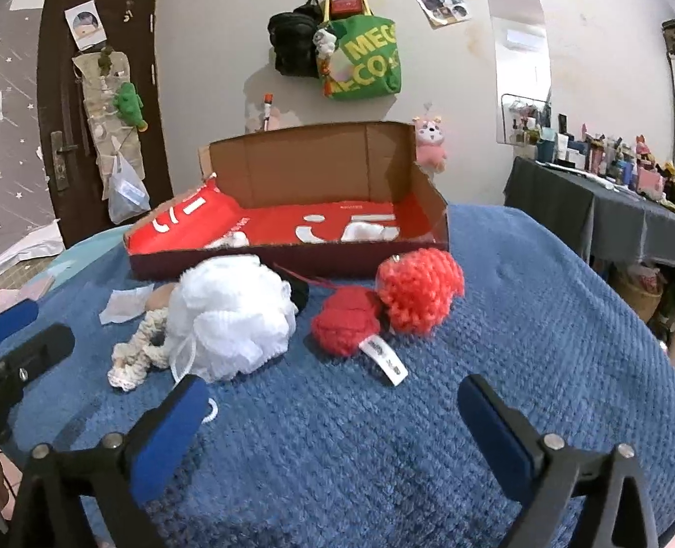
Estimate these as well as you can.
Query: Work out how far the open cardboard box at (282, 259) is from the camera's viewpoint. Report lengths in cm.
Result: The open cardboard box at (282, 259) sits about 27.3 cm away.
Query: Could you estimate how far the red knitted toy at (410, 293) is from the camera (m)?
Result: 0.191 m or so.
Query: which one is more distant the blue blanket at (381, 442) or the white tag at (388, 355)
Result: the white tag
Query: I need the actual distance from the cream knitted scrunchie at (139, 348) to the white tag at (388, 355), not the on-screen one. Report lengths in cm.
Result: roughly 17.8 cm
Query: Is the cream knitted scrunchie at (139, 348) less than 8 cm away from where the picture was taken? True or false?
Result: False.
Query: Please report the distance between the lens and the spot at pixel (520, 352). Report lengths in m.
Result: It's roughly 0.179 m from the lens.
